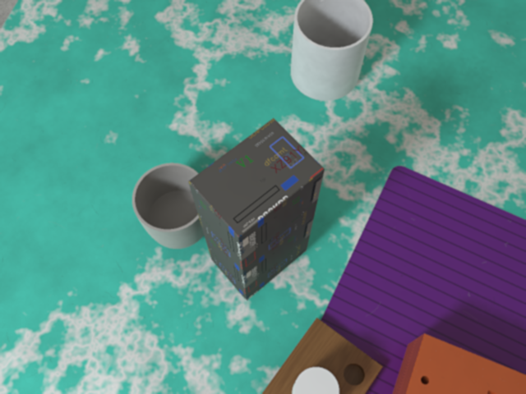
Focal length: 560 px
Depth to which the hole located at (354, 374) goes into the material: 1.2 cm
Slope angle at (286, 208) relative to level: 90 deg
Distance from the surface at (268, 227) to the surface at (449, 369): 22.7 cm
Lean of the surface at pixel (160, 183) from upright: 3 deg
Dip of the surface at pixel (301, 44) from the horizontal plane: 90 deg
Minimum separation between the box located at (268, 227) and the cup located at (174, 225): 2.4 cm
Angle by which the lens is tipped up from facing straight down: 23 deg
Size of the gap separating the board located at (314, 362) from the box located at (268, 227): 6.5 cm
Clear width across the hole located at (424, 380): 0.8 cm
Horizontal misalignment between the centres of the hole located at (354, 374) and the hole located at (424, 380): 5.8 cm
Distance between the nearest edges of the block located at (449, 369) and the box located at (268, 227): 14.8 cm
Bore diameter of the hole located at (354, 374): 2.2 cm
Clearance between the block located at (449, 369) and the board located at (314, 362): 1.9 cm
